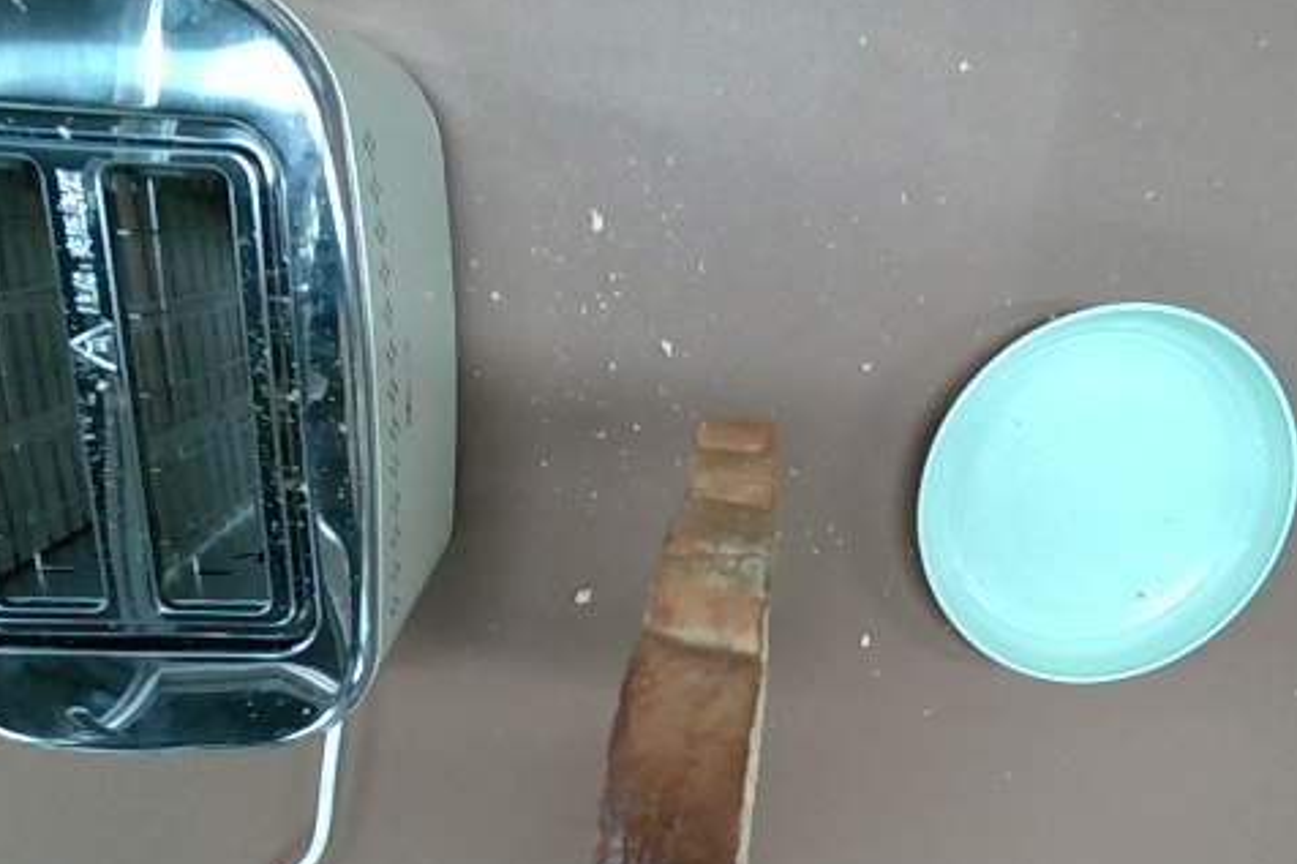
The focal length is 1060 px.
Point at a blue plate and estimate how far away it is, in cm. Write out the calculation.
Pixel: (1113, 470)
Endpoints: (965, 636), (1253, 349)
Size in the image = √((1253 − 965)² + (636 − 349)²) = 407 px
Real size ≈ 19.9 cm
Distance from the camera = focal length × real size ÷ size in the image = 1060 × 19.9 ÷ 407 = 51.8 cm
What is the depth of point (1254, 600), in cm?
58.4
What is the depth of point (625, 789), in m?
0.132
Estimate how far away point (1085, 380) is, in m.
0.525
